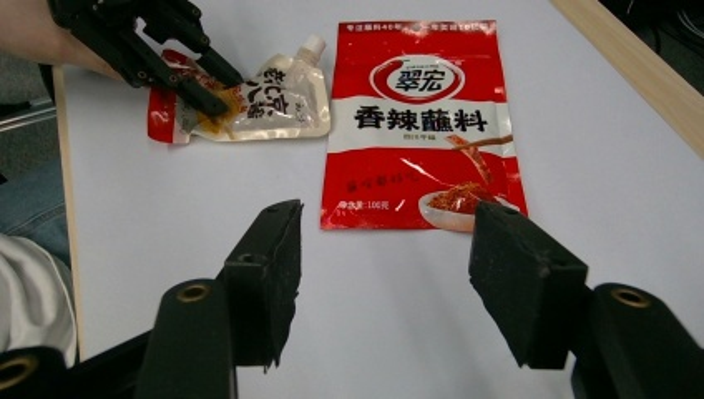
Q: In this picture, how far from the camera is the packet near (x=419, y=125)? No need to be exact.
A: About 31 centimetres
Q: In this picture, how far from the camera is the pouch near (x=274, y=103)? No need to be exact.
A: About 31 centimetres
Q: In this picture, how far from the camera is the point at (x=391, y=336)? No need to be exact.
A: About 24 centimetres
